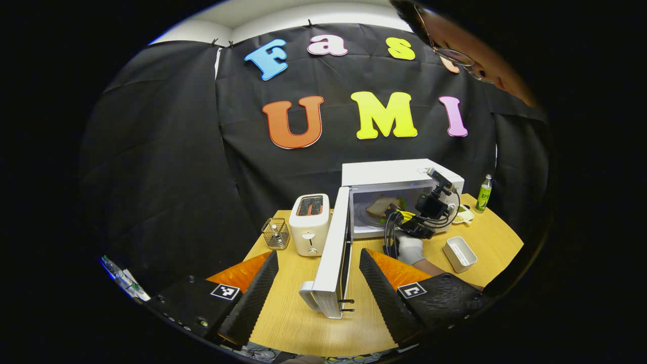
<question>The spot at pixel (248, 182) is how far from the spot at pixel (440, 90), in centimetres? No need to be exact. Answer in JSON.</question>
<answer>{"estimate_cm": 125}</answer>
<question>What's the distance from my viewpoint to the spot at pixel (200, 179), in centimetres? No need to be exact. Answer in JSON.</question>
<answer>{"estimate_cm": 59}</answer>
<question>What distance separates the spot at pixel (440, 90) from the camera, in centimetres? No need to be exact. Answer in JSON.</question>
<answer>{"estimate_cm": 59}</answer>
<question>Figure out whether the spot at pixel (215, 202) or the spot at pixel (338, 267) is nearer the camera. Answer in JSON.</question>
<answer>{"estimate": "spot at pixel (338, 267)"}</answer>
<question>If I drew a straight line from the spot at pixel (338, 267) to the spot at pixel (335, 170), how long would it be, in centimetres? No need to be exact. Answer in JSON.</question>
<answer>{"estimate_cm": 63}</answer>
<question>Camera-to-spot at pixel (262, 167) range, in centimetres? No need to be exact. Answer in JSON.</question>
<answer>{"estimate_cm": 76}</answer>
